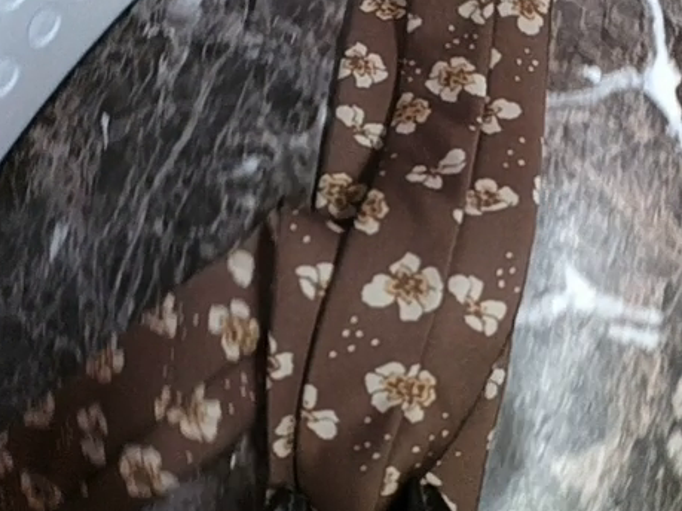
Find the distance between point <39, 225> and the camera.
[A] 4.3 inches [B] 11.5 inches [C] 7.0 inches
A
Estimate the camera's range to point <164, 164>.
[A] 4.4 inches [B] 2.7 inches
A
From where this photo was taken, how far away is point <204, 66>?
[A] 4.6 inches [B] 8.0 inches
A
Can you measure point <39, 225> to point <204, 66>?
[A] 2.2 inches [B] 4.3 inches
A
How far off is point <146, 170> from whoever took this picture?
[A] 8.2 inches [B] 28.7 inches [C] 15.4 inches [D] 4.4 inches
D
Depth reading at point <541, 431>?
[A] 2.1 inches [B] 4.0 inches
B
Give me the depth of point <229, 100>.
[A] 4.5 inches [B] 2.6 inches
A
